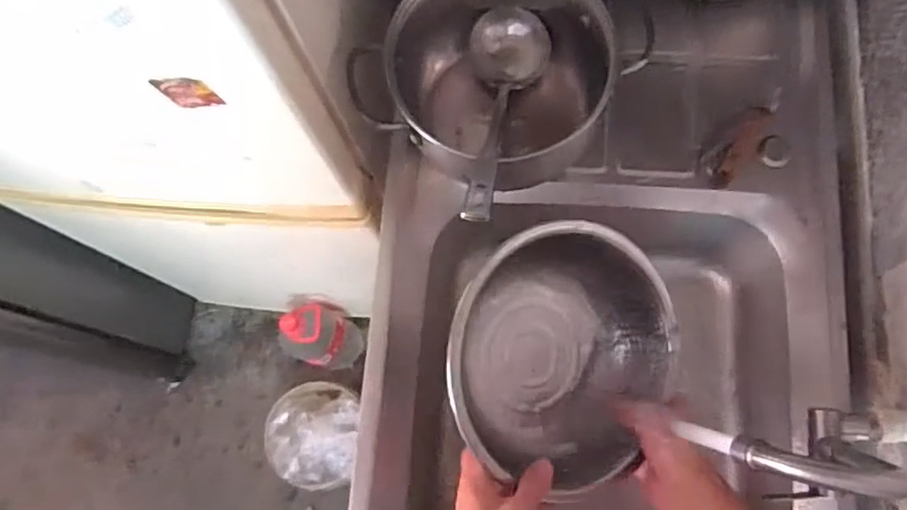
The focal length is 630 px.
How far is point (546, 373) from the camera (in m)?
0.53
